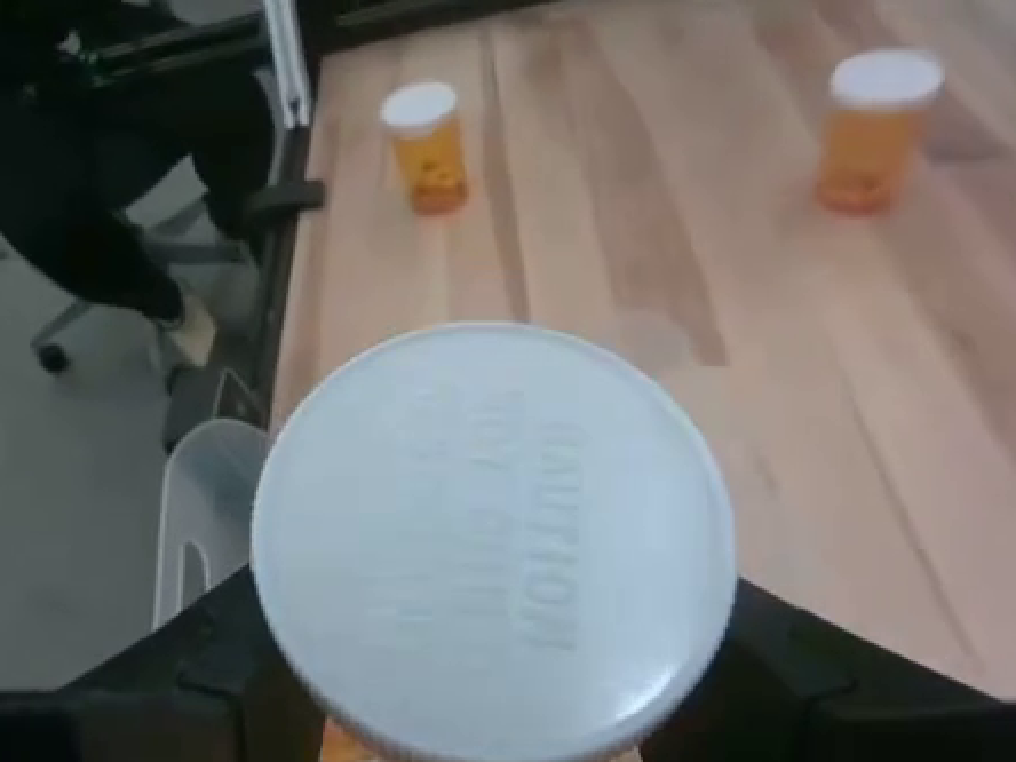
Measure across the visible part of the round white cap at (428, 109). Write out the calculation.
True size ≈ 4.4 cm
Edges: (381, 109), (454, 109)
Size in the image = 454 - 381 = 73 px
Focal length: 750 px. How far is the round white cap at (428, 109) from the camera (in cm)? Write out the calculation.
Depth = focal length · true size / size in the image = 750 · 4.4 / 73 = 45.2 cm
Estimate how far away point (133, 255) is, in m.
1.366
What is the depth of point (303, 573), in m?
0.063
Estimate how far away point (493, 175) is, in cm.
48.0
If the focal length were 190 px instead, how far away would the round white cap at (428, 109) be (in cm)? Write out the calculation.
Depth = focal length · true size / size in the image = 190 · 4.4 / 73 = 11.5 cm
